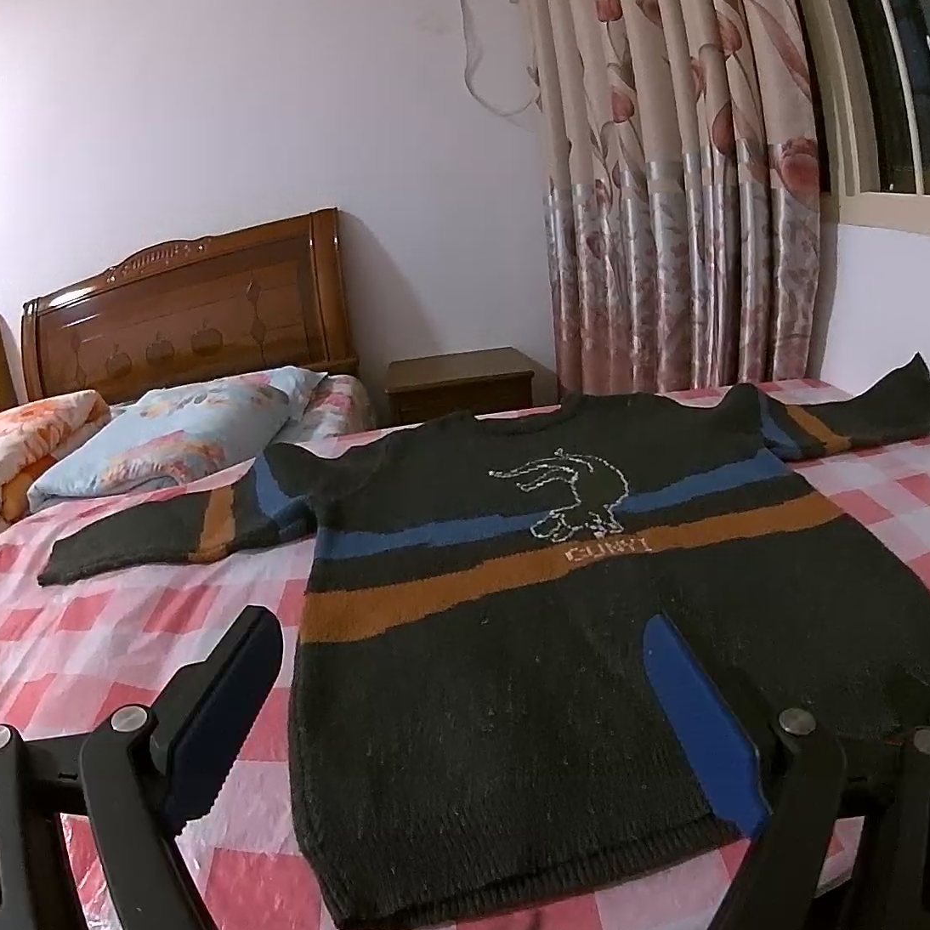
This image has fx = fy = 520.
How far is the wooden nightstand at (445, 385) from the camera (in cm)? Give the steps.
Actual size ~ 46.8 cm
Opposite edges: (388, 394), (532, 374)
Size in pixels = sqrt((532 - 388)**2 + (394 - 374)**2) = 145 px
Depth = focal length * actual size / size in pixels = 520 * 46.8 / 145 = 167.8 cm
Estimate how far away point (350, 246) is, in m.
1.792
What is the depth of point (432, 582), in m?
0.350
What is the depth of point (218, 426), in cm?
105.7
